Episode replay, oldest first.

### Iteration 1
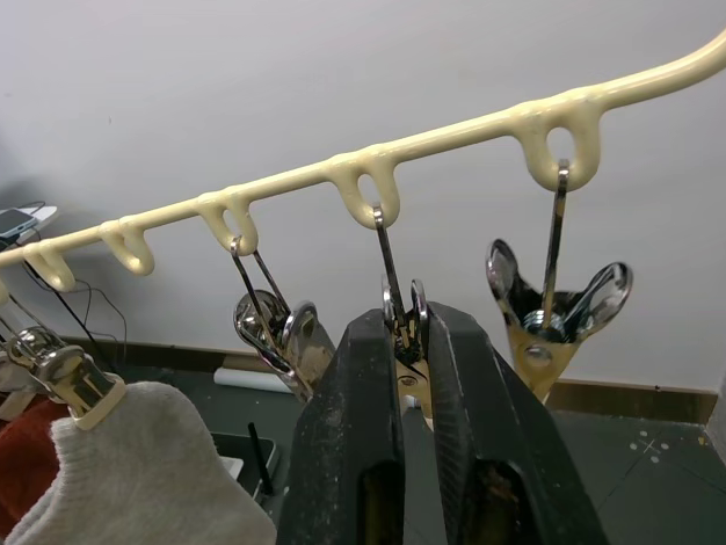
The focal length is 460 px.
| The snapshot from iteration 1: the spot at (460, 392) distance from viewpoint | 7 cm |
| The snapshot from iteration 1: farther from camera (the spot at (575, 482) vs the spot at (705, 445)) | The spot at (705, 445) |

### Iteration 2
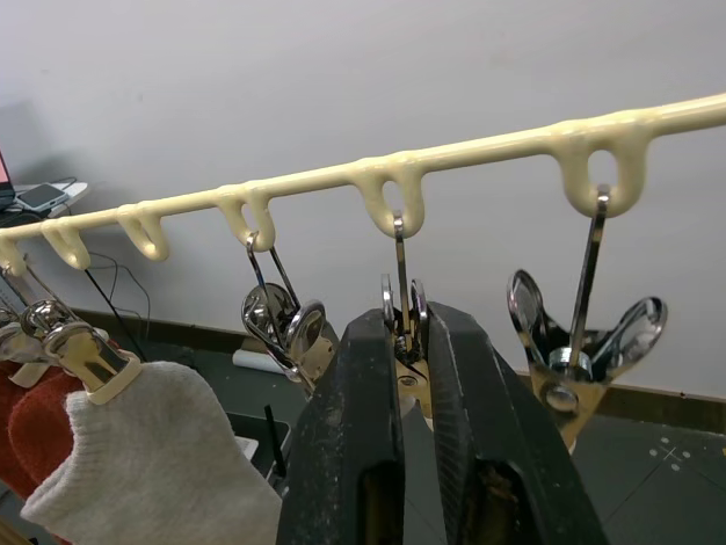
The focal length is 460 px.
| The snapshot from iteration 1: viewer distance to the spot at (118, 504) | 19 cm |

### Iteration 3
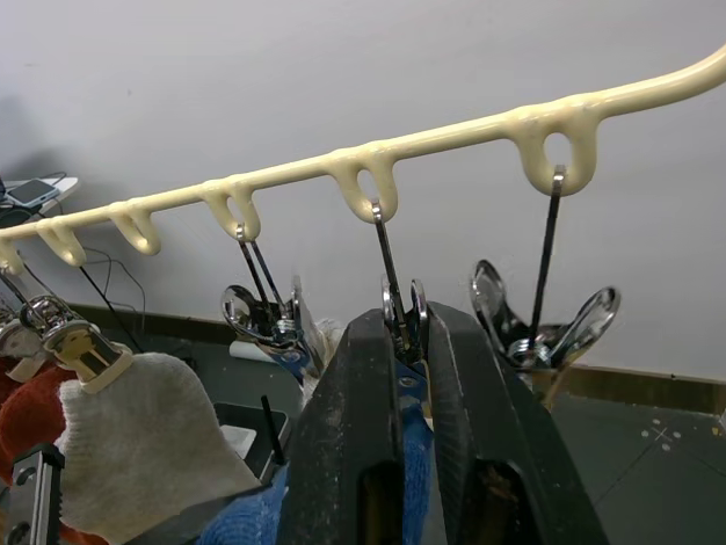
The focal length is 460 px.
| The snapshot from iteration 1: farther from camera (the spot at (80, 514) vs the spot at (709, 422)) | The spot at (709, 422) |
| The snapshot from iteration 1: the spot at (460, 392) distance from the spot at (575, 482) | 2 cm |
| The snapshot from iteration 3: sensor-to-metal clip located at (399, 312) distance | 10 cm |
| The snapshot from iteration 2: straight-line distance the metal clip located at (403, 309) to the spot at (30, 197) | 106 cm |
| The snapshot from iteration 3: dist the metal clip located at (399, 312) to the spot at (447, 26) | 69 cm |
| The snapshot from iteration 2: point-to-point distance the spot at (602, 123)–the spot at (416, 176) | 4 cm |
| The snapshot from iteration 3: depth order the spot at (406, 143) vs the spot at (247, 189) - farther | The spot at (247, 189) |
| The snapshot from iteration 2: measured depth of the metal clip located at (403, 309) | 11 cm |
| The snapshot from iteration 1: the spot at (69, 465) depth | 17 cm |
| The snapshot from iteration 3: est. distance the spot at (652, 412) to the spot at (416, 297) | 112 cm |
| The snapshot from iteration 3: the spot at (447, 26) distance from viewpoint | 67 cm |
